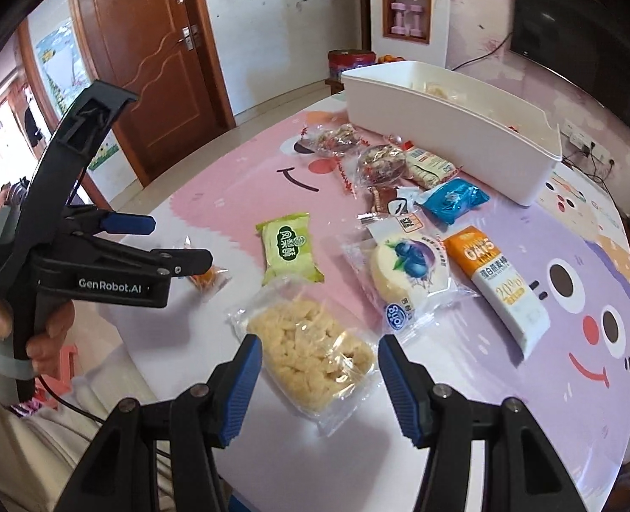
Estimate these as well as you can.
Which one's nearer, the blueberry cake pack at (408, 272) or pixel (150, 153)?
blueberry cake pack at (408, 272)
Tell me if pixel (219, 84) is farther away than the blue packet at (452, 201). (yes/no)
Yes
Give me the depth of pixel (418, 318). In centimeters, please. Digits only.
15.8
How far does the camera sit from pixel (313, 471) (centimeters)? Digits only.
12.1
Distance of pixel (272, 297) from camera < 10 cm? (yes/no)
No
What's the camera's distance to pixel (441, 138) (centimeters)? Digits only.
26.9
